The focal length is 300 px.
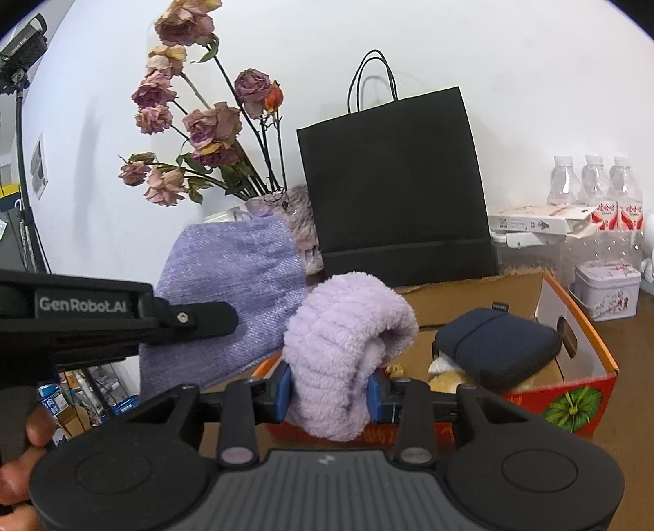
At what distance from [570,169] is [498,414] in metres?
0.468

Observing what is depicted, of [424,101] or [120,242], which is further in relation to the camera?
[120,242]

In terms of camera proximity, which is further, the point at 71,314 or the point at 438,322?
the point at 438,322

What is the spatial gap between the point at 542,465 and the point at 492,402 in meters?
0.032

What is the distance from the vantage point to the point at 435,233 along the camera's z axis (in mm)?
383

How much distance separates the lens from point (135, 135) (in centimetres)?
67.6

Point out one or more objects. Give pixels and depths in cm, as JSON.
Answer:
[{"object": "dark blue case", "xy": [496, 347], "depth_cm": 18.6}, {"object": "fluffy lilac cloth", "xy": [348, 351], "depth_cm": 11.1}]

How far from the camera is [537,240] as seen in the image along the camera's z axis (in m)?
0.321

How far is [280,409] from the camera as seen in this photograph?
3.76 inches

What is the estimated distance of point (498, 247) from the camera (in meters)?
0.360

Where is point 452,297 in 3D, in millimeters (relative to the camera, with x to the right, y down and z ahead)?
(171, 4, 392)

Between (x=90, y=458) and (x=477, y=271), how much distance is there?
420mm

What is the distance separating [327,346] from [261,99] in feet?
1.183

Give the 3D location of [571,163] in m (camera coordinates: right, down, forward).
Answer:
(0.369, -0.198, 0.315)

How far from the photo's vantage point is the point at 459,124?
0.303 meters

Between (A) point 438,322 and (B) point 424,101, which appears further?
(A) point 438,322

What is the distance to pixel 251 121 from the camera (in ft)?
1.311

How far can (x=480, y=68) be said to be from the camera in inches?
13.30
